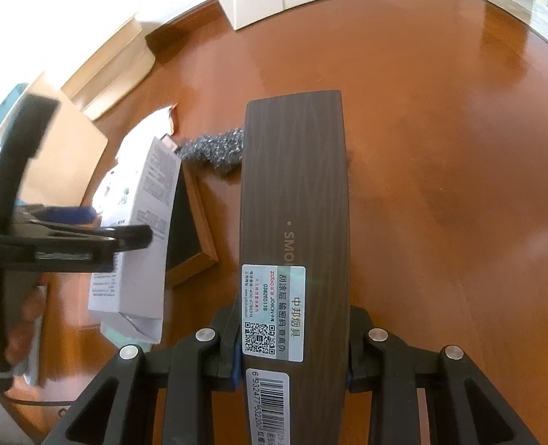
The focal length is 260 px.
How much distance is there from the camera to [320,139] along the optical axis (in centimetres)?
8.0

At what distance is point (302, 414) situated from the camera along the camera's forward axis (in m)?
0.069

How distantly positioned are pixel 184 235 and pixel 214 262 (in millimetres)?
39

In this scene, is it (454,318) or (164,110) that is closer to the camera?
(454,318)

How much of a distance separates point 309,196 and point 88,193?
52.8cm

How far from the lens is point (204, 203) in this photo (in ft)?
0.922

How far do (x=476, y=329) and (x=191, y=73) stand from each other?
2.043ft

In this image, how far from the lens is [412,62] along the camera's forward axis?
0.271m

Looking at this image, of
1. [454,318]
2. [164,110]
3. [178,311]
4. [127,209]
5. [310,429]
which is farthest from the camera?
[164,110]

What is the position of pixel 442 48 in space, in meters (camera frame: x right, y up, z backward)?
(0.261, 0.279, -0.268)

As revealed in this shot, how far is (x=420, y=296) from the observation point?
0.166 meters

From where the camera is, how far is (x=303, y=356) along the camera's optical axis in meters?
0.071

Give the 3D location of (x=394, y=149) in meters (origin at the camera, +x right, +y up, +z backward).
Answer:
(0.117, 0.073, -0.225)

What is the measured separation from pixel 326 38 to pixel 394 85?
19.1 cm

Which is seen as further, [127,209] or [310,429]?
[127,209]

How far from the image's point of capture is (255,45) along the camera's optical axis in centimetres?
42.6

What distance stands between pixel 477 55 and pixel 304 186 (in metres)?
0.434

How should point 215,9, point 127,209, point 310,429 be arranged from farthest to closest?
point 215,9, point 127,209, point 310,429

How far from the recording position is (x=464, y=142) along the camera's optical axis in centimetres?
20.0

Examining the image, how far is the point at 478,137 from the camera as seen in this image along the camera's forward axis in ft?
0.643

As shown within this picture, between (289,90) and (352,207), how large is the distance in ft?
0.661

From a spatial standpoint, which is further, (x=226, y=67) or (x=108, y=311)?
(x=226, y=67)

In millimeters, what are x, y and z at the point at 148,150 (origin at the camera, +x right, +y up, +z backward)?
(-132, 75, -236)
